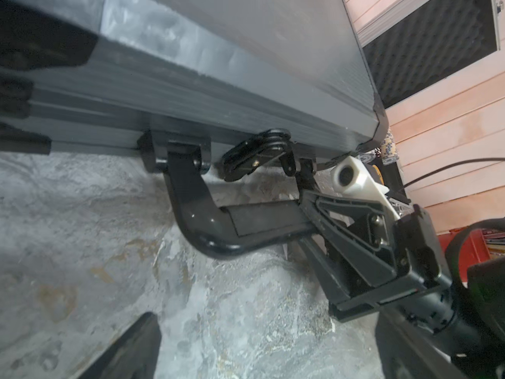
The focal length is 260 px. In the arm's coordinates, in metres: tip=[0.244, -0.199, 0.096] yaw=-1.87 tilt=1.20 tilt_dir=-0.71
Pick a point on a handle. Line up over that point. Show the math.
Handle: pixel (209, 226)
Spot straight below the gripper: (162, 330)
Gap right in the image ≈ -0.013 m (as if seen from straight overhead; perspective puts the point's pixel right of the landing spot)
Gap up in the image ≈ 0.039 m
Image right, in the arm's axes = (cos(yaw), sin(yaw)) = (cos(-1.87), sin(-1.87)) = (-0.295, -0.956)
Image up, in the arm's axes = (-sin(yaw), cos(yaw)) = (0.956, -0.295)
Move = gap right * image right + gap up * image up = -0.013 * (-0.295, -0.956) + 0.039 * (0.956, -0.295) = (0.041, 0.001) m
Target = tip + move = (0.244, -0.199) + (0.041, 0.001) = (0.285, -0.198) m
Distance to move = sqrt(0.041^2 + 0.001^2) = 0.041 m
Lined up already (within 0.02 m)? 0.041 >= 0.02, so no
